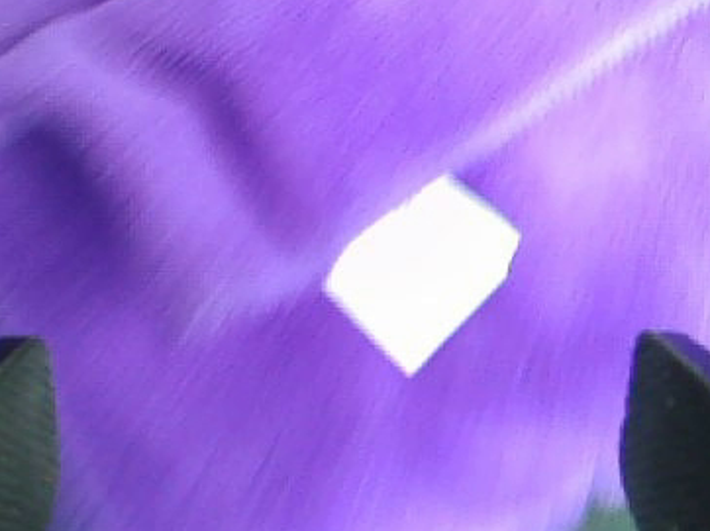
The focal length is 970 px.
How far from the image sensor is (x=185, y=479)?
0.604 feet

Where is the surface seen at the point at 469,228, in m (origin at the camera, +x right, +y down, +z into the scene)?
(0.022, -0.007, 0.188)

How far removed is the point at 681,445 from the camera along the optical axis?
108 mm

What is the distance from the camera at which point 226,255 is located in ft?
0.581

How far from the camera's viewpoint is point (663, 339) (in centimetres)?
11.6

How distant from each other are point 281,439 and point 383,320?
0.096ft

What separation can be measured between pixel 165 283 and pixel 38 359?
2.45 inches

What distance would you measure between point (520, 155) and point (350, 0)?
4.5 cm

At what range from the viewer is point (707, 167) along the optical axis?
0.198 metres

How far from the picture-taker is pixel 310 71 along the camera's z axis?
0.571 feet

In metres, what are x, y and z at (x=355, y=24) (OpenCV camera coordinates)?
(0.000, -0.044, 0.175)

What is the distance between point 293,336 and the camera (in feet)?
0.602

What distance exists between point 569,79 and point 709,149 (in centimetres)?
3.4

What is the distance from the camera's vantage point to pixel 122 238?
0.172m

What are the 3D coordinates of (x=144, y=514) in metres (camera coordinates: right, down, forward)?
(-0.039, 0.045, 0.184)

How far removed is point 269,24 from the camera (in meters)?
0.171

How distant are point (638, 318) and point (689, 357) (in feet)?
0.304

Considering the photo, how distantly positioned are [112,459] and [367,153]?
7.2 cm
